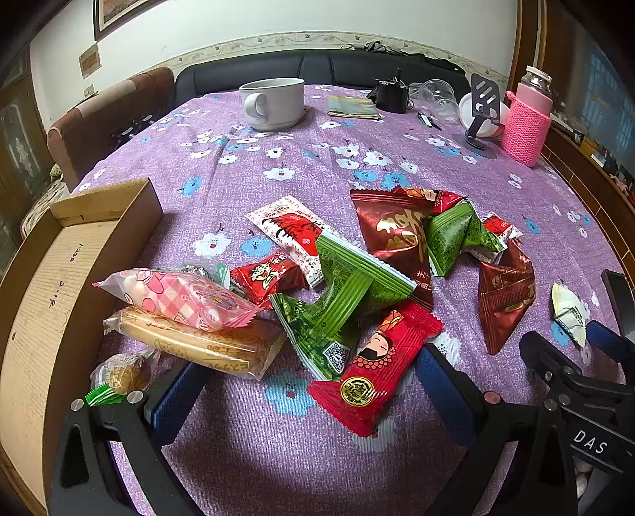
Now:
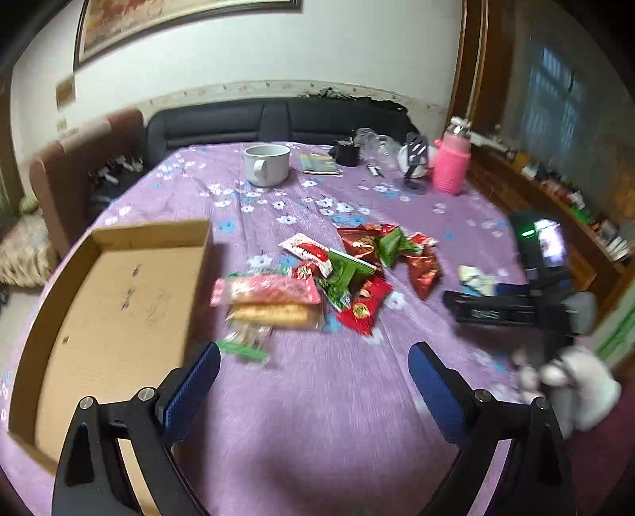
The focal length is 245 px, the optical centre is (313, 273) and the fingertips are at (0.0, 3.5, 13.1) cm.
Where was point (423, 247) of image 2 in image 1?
[505, 243]
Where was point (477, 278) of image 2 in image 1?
[571, 314]
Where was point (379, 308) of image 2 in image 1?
[405, 375]
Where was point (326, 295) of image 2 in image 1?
[292, 335]
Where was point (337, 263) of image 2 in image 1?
[329, 268]
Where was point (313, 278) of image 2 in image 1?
[273, 293]
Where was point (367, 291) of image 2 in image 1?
[385, 340]
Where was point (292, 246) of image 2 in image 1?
[264, 220]
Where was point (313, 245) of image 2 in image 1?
[304, 219]
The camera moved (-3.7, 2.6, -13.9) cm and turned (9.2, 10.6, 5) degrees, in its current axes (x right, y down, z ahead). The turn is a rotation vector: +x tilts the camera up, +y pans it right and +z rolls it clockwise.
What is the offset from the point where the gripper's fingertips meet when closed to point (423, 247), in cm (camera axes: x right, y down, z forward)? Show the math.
Same point in image 1: (505, 243)
Lens distortion: too large to triangulate
Depth by eye ~ 28.9 cm
Right of the camera ~ 14.1 cm
Down from the camera ~ -3.4 cm
From the fingertips = (right, down, depth) - fingertips = (14.1, -3.4, 28.9) - (0.0, 3.5, 13.1) = (14.1, -6.9, 15.8) cm
Is that point where the fingertips would close? no
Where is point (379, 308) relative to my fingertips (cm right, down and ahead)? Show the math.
Same point in image 1: (405, 375)
Lens distortion: large, but it has little effect on this depth
Without the rotation = (405, 375) rotated by (-9.2, -10.6, -5) degrees = (372, 411)
Shift in y = 411 - 308 = 103 px
Pixels from centre = 411 - 273 = 138 px
Depth = (focal length * move down - pixels from centre * move ahead) / shift = (245 * 2.6 - 138 * (-13.9)) / 103 = (637 - (-1918.2)) / 103 = 2555.2 / 103 = 24.8 cm
Right of the camera ~ 6.9 cm
Down from the camera ~ 3.6 cm
From the fingertips = (right, down, depth) - fingertips = (6.9, 3.6, 24.8) - (0.0, 3.5, 13.1) = (6.9, 0.1, 11.7) cm
Is that point where the fingertips would close? no
